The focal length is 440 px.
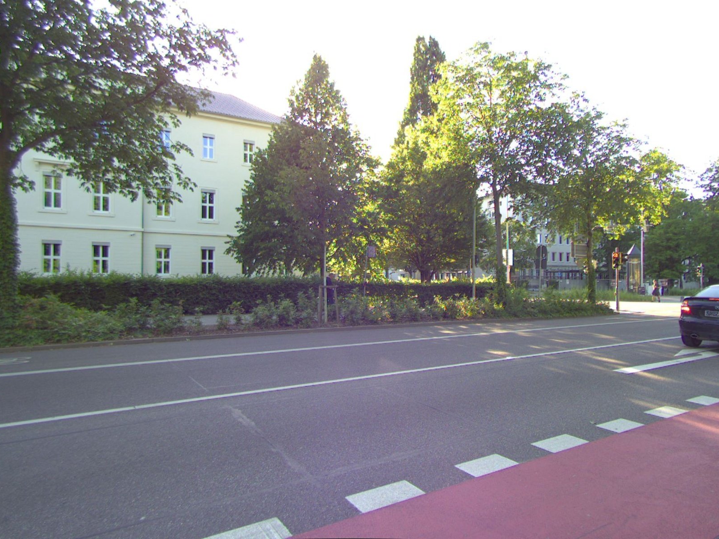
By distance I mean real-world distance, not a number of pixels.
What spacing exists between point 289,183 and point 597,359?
418 inches

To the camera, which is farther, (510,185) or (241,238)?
(241,238)

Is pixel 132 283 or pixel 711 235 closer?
pixel 132 283

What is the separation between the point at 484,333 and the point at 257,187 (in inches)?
678

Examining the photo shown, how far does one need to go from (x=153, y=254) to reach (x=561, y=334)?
90.1 ft

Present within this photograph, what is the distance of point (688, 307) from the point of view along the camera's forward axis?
958cm

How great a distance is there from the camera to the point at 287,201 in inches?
546

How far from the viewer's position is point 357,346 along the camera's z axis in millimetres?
9462

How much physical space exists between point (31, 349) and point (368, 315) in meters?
9.30

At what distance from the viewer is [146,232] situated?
30.4 metres

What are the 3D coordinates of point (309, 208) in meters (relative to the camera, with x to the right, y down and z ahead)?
(-1.58, -1.86, 13.88)

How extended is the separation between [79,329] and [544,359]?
10338 millimetres

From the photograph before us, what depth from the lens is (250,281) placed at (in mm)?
18885

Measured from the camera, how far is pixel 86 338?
10372 millimetres

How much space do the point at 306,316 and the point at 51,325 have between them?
6.67 meters

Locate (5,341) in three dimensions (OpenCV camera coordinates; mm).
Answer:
(-7804, 1527, 9630)

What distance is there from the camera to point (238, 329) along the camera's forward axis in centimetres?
1230

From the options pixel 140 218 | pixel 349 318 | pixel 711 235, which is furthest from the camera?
pixel 711 235

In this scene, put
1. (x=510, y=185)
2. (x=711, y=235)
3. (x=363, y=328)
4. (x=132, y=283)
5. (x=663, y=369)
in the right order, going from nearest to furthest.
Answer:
(x=663, y=369) < (x=363, y=328) < (x=132, y=283) < (x=510, y=185) < (x=711, y=235)

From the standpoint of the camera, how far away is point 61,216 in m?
27.4

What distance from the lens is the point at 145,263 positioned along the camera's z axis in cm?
3034

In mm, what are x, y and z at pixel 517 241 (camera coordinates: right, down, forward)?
(22262, -3809, 62713)

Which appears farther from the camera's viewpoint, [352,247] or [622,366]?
[352,247]
